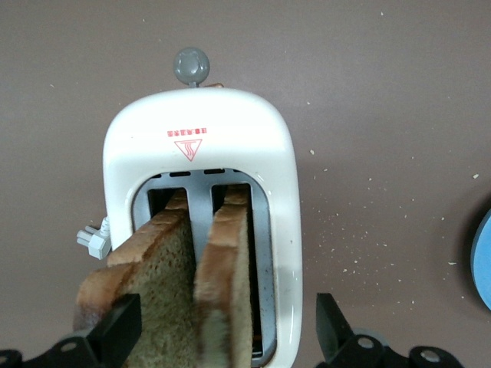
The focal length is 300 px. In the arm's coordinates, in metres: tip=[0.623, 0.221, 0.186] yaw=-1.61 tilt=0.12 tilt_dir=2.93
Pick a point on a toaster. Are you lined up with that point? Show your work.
Toaster: at (199, 123)
Spot straight below the gripper: (229, 299)
Error right in the image: about -0.018 m
Error up in the image: about 0.096 m
Image right, in the arm's axes = (cos(yaw), sin(yaw)) = (cos(-1.61), sin(-1.61)) = (-0.039, -0.999)
Image up, in the arm's axes = (-sin(yaw), cos(yaw)) = (0.999, -0.039)
Move = error right * image right + error up * image up = -0.018 * (-0.039, -0.999) + 0.096 * (0.999, -0.039) = (0.097, 0.014) m
Goal = tip + move = (0.623, 0.221) + (0.097, 0.014) = (0.720, 0.235) m
Length of the move = sqrt(0.097^2 + 0.014^2) = 0.098 m
Lined up (within 0.02 m)? 0.098 >= 0.02, so no
